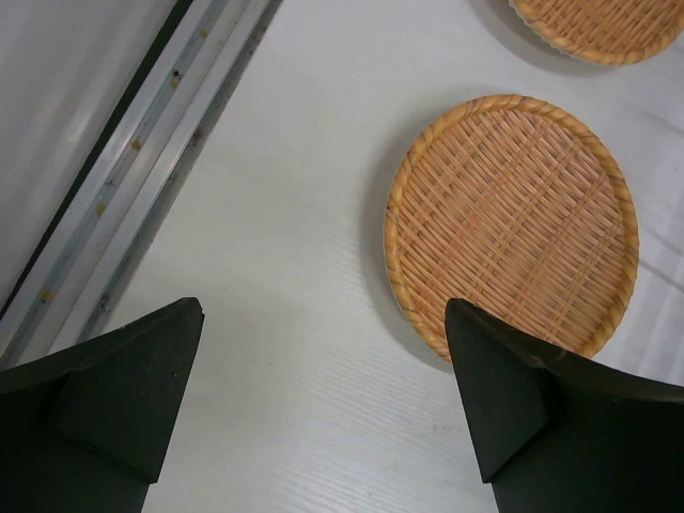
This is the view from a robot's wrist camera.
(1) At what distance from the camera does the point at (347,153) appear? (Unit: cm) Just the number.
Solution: 24.9
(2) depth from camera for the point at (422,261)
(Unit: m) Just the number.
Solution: 0.242
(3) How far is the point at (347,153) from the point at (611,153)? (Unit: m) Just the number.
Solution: 0.193
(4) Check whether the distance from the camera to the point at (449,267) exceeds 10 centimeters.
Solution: yes
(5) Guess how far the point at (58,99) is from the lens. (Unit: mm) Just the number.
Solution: 244
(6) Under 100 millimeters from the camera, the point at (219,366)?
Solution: no
